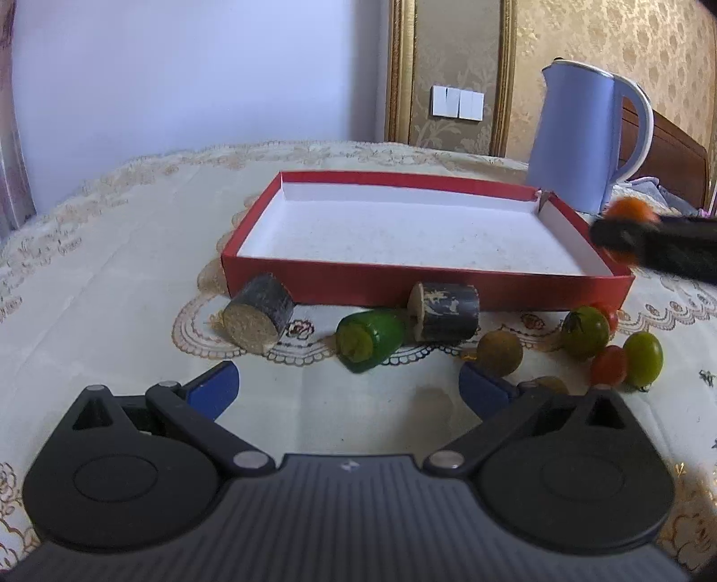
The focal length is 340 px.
Q1. Which is at less depth: the bench at column 112, row 251 or the red tray at column 358, row 286?
Options: the red tray | the bench
A1. the red tray

Q2. Which of the spot at pixel column 222, row 81 and the blue kettle at column 578, row 134 is the camera farther from?
Options: the blue kettle at column 578, row 134 | the spot at pixel column 222, row 81
A2. the spot at pixel column 222, row 81

Q3. Please report the distance between the lens and the spot at pixel column 429, row 341.
Options: 0.192 meters | 0.307 meters
A3. 0.192 meters

Q4. Give me the depth of the spot at pixel column 463, row 55.
Options: 0.756 meters | 0.441 meters
A4. 0.756 meters

Q5. Is the spot at pixel column 242, row 418 nearer the camera than the spot at pixel column 410, row 44 is?
Options: Yes | No
A5. Yes

Q6. From the camera, how far is the spot at pixel column 86, row 169?
Options: 0.137 meters | 0.243 meters | 0.430 meters | 0.761 meters
A6. 0.761 meters

